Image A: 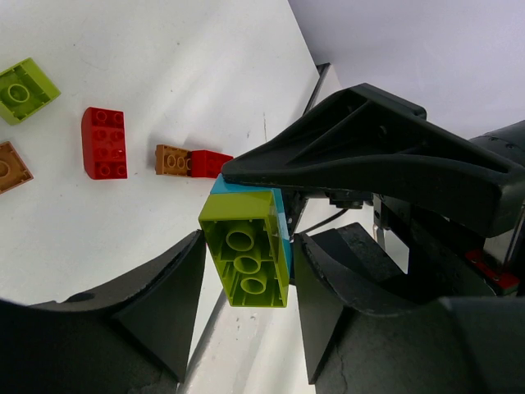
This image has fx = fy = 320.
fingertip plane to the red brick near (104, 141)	13.9 centimetres
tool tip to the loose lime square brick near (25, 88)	21.5 centimetres
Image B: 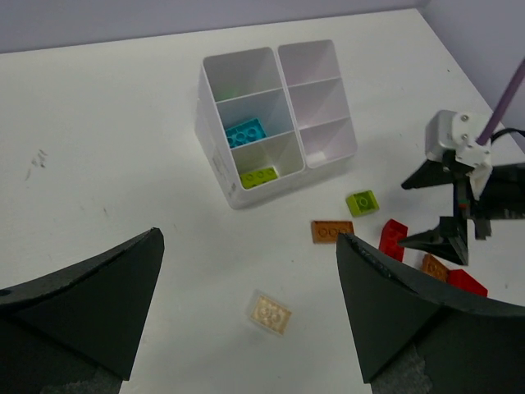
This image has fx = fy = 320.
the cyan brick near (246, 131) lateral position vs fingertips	left 1.7 centimetres
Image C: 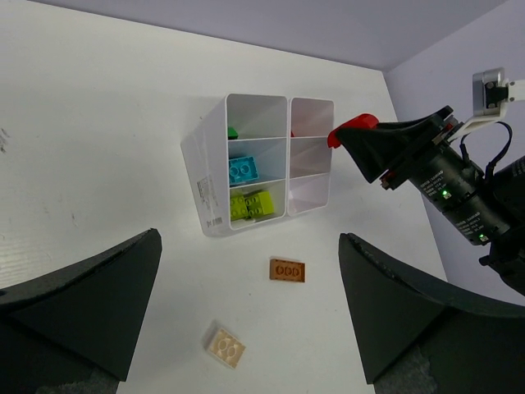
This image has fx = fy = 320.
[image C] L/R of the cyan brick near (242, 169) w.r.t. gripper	left
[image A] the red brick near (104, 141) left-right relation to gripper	left
